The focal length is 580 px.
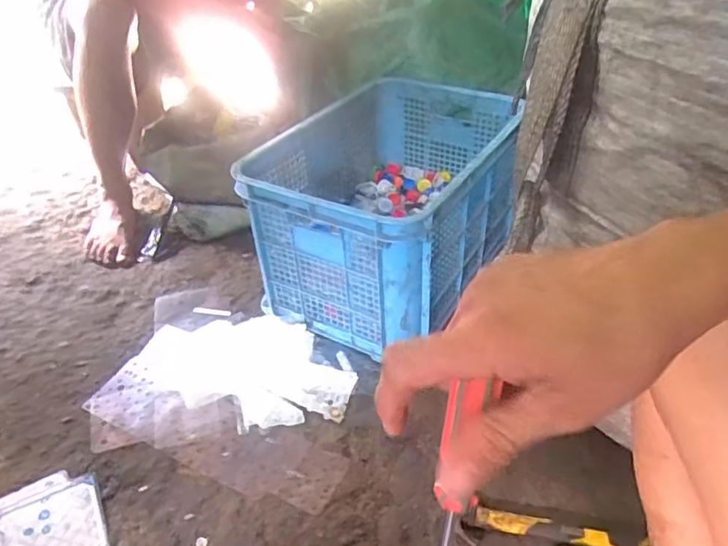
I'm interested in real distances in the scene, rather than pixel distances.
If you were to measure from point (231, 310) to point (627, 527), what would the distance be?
758 millimetres

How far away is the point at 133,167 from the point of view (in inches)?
57.68

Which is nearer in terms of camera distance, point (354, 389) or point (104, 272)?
point (354, 389)

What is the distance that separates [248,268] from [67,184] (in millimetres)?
595

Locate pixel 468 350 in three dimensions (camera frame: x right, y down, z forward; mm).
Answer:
(44, 33, 243)

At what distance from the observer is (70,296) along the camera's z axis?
1.142 m

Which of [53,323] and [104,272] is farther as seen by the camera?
[104,272]

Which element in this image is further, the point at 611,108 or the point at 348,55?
the point at 348,55

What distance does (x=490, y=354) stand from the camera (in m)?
0.240

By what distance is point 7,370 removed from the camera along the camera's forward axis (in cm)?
99.5

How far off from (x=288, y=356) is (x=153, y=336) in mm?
251

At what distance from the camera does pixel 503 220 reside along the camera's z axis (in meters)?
1.188

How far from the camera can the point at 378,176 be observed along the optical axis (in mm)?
1294

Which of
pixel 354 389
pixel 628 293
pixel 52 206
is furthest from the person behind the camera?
pixel 52 206

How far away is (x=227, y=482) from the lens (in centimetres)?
84.0

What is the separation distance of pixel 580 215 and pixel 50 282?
3.305ft

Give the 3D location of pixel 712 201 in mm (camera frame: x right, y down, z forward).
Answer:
(329, -68, 530)

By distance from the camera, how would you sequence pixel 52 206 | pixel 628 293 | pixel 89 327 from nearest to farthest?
pixel 628 293
pixel 89 327
pixel 52 206

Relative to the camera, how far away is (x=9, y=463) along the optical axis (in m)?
0.851

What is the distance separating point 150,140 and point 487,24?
2.577 feet

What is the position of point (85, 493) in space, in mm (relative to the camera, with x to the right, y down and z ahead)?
(-381, 303, 809)

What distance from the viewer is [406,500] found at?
80.2 cm

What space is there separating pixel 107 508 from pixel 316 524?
0.933ft
